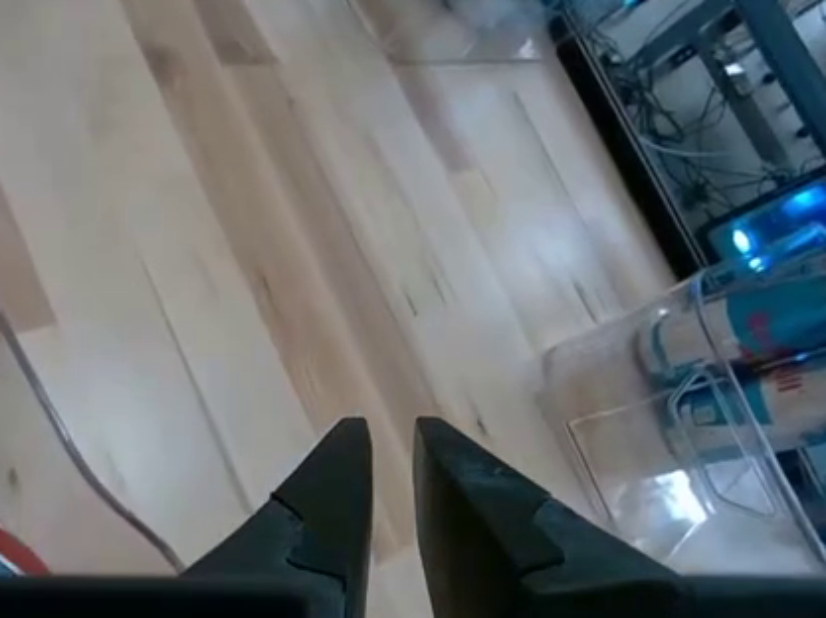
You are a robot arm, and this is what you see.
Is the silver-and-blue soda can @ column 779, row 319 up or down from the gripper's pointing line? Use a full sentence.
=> To aim directly at the silver-and-blue soda can @ column 779, row 319, the end effector must shift, in its own frame, down.
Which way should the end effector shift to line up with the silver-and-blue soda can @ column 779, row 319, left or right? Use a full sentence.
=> For alignment with the silver-and-blue soda can @ column 779, row 319, the direction of travel is right.
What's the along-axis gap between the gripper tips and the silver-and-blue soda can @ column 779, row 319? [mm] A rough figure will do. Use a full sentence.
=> To be level with the silver-and-blue soda can @ column 779, row 319, the gripper must still advance 271 mm.
